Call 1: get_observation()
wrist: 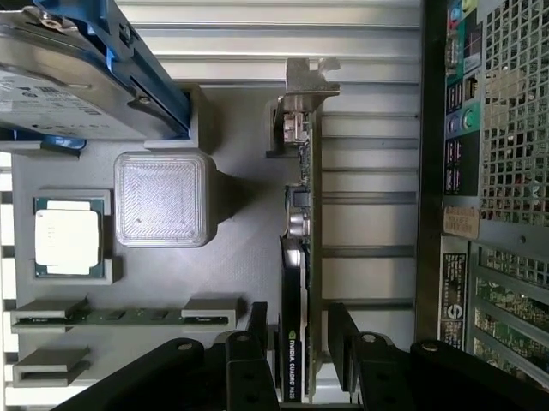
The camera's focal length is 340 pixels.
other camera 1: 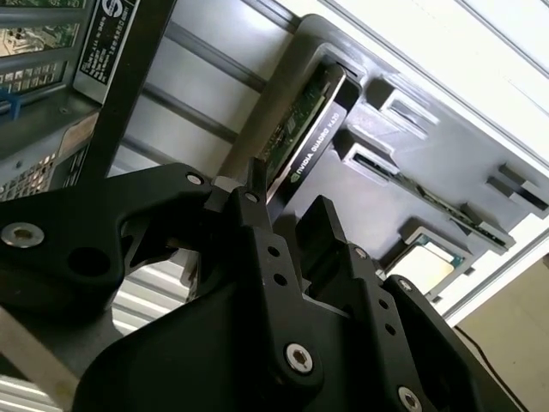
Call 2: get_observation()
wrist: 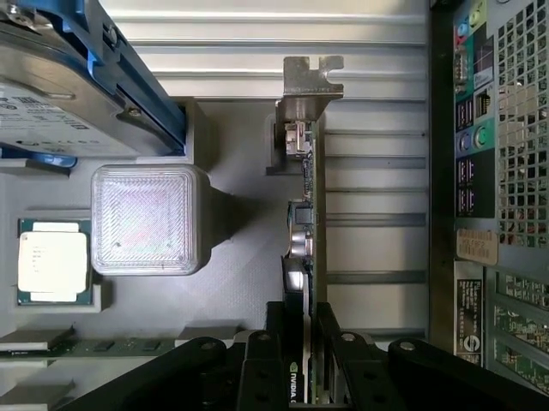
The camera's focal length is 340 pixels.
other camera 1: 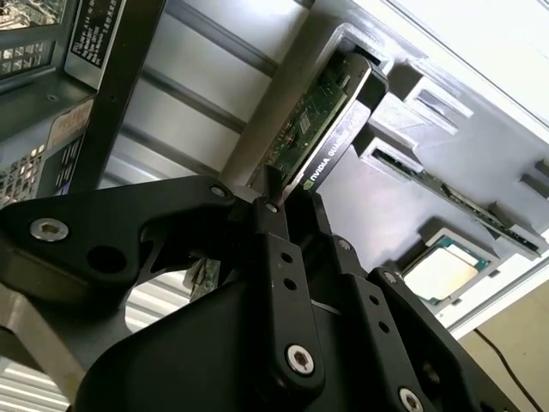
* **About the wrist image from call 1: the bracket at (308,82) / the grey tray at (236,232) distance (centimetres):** 14.2
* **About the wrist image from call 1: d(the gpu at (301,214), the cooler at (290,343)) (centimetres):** 6.5
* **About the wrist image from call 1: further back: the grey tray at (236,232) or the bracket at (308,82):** grey tray
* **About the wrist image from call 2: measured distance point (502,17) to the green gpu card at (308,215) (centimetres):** 14.0
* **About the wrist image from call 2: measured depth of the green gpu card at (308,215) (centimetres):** 15.8
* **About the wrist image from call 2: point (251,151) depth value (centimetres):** 22.5
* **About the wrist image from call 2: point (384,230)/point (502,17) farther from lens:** point (384,230)
